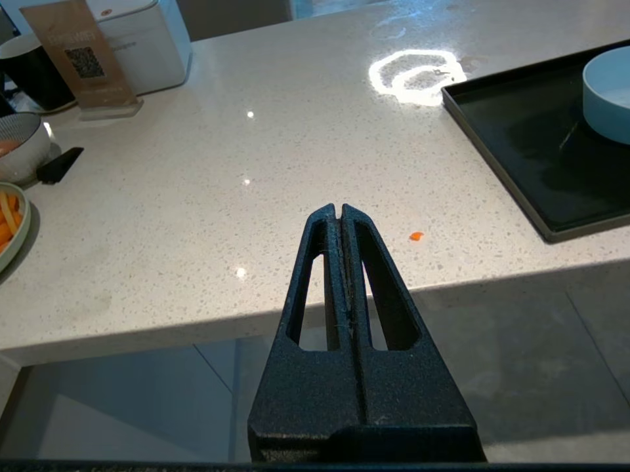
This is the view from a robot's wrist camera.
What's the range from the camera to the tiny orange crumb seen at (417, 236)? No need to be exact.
38 centimetres

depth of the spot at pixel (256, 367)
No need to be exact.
115 centimetres

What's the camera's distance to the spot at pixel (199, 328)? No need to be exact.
36 centimetres

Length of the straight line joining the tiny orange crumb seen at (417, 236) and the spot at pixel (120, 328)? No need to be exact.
27 centimetres

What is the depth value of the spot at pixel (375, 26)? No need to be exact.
68 centimetres

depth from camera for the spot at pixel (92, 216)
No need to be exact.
47 centimetres

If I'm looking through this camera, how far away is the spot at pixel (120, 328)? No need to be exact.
36 centimetres

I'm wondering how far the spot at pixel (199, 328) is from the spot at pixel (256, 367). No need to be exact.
85 centimetres

